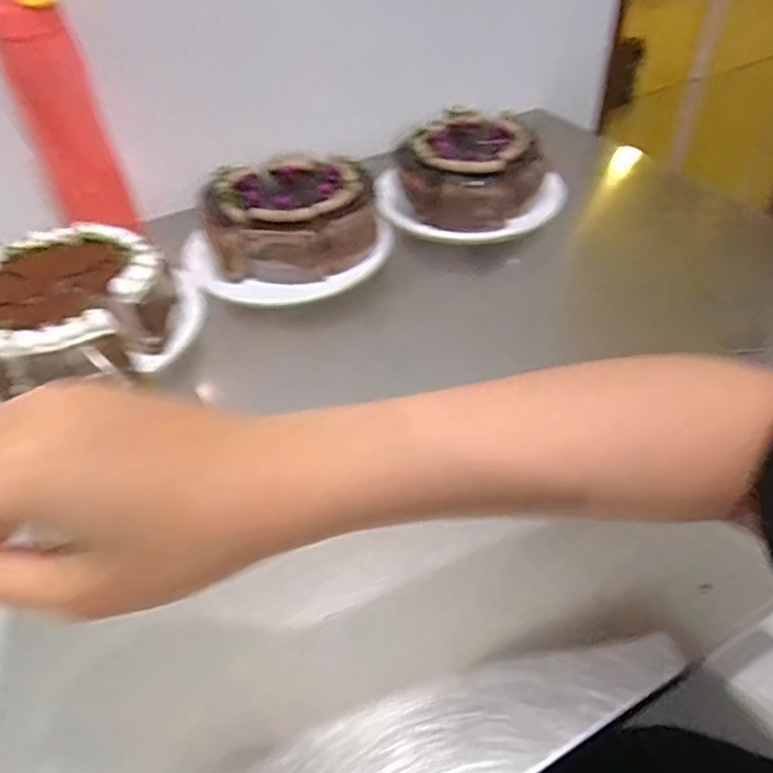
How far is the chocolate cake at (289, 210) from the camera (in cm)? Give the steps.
Edge pixels: (200, 215), (378, 215)
Physical size: about 18.4 cm
Size in the image = 378 - 200 = 178 px
Focal length: about 630 px
Distance = focal length * physical size / size in the image = 630 * 18.4 / 178 = 65.1 cm
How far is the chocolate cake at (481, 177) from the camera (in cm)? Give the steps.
Edge pixels: (396, 166), (548, 166)
Physical size: about 17.0 cm
Size in the image = 548 - 396 = 152 px
Distance = focal length * physical size / size in the image = 630 * 17.0 / 152 = 70.5 cm
